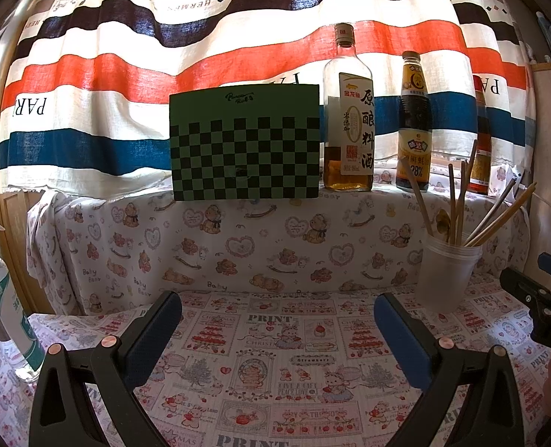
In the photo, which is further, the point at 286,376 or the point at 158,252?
the point at 158,252

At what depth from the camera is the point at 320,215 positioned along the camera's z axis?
28.1 centimetres

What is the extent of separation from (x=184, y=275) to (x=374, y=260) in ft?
0.899

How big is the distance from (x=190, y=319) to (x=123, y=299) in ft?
0.584

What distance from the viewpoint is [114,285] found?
323 mm

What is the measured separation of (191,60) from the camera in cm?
27.5

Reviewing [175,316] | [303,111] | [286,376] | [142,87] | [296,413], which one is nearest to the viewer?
[175,316]

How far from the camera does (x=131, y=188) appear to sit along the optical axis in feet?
1.006

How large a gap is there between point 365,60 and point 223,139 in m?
0.259

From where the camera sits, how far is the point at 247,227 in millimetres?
282

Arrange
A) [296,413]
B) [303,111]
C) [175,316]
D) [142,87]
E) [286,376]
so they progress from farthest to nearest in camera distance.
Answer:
[142,87]
[303,111]
[286,376]
[296,413]
[175,316]

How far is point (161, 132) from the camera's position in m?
0.298

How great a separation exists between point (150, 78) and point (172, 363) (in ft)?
1.308

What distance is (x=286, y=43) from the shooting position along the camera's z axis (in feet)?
0.962

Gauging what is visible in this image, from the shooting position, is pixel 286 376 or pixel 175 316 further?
pixel 286 376

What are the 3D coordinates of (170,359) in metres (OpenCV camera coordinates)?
(-0.110, 0.142, 0.189)

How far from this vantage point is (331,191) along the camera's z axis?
0.290 m

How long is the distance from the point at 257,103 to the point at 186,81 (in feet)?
0.544

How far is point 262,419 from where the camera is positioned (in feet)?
0.434

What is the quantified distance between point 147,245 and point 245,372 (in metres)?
0.222

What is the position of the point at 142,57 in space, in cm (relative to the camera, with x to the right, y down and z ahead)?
(-21.6, -27.3, 25.1)

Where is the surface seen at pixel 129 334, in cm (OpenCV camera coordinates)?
(-5.4, 4.1, 6.5)

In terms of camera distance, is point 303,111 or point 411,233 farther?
point 411,233
